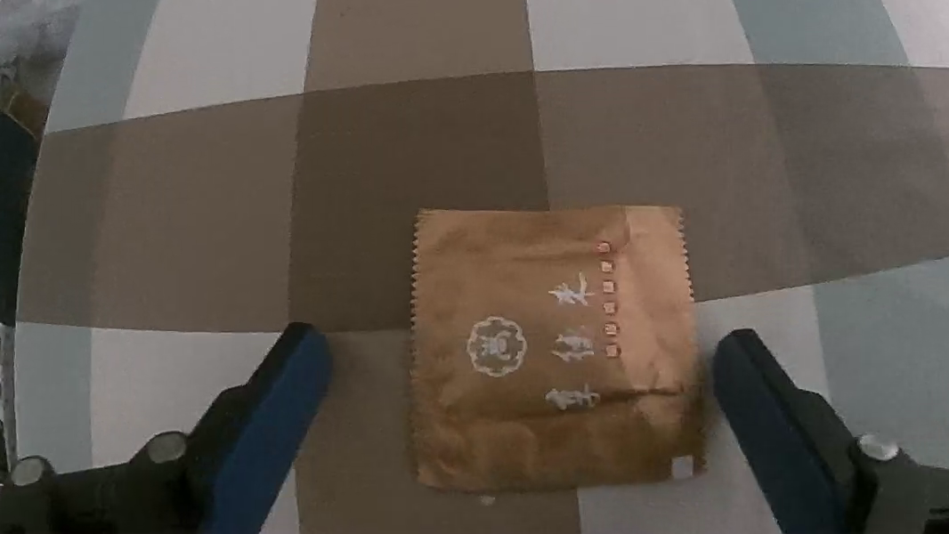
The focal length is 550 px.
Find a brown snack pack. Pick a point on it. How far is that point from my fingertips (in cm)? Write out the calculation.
Where the fingertips would meet: at (517, 336), depth ≈ 13.1 cm
Brown snack pack: at (556, 367), depth ≈ 11.1 cm
Ahead = object depth - fingertip depth = 11.1 - 13.1 = -2.0 cm
Right of the fingertips ≈ 0.8 cm
Down from the fingertips ≈ 0.2 cm
Distance = sqrt(ahead^2 + right^2 + down^2) = sqrt((-2.0)^2 + 0.8^2 + 0.2^2) = 2.2 cm
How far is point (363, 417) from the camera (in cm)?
10.9
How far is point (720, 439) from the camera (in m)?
0.11
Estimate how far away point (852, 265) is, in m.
0.12
